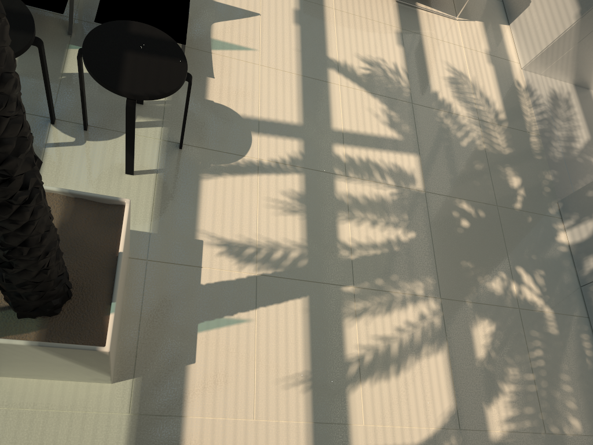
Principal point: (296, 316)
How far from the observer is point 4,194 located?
5.89ft

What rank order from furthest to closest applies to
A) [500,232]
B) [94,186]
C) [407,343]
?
[500,232] > [407,343] > [94,186]

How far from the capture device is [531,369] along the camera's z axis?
4.39 metres

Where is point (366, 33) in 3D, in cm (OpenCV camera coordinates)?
(77, -310, 552)

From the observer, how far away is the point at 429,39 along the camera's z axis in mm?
5837

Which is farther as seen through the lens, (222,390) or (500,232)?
(500,232)

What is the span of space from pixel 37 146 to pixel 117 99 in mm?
791

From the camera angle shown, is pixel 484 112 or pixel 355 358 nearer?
pixel 355 358

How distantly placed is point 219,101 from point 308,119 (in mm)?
846

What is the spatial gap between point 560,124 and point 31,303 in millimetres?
6041

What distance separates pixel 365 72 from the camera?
17.3 feet

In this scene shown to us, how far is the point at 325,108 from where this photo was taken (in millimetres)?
4870

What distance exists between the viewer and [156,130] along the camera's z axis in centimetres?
417

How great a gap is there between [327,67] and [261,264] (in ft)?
8.09

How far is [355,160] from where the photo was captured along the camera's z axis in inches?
186

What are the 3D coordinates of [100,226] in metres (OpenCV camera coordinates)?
(-1.19, -0.55, 3.05)

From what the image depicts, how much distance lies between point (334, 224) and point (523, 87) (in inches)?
138

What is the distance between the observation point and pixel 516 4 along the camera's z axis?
6427mm

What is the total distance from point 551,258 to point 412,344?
1989 millimetres

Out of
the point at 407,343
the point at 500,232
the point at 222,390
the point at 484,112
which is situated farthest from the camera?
the point at 484,112

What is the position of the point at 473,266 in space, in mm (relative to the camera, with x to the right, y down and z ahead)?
(1630, -457, 4651)

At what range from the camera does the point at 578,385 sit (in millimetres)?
4483
